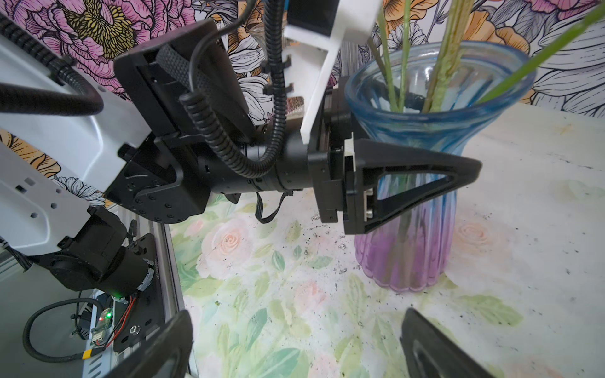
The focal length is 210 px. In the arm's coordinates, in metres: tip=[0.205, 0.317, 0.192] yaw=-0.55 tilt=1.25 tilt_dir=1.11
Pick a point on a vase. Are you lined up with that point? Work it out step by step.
Vase: at (402, 252)
Where the gripper would land if lowered vertically: (339, 377)
Offset right in the picture ≈ 0.085 m
Offset up in the picture ≈ 0.084 m
Picture right, in the arm's axes = (cos(yaw), sin(yaw)) = (cos(-0.55), sin(-0.55)) = (0.853, -0.523)
Picture up, in the arm's axes = (-sin(yaw), cos(yaw)) = (0.523, 0.853)
Move = offset right × picture right + offset up × picture up = 0.085 × (0.853, -0.523) + 0.084 × (0.523, 0.853) = (0.116, 0.027) m
Goal = tip + move = (0.205, 0.317) + (0.116, 0.027) = (0.321, 0.344) m
Length of the move = √(0.116² + 0.027²) = 0.119 m
Lined up (within 0.02 m)? 0.119 ≥ 0.02, so no
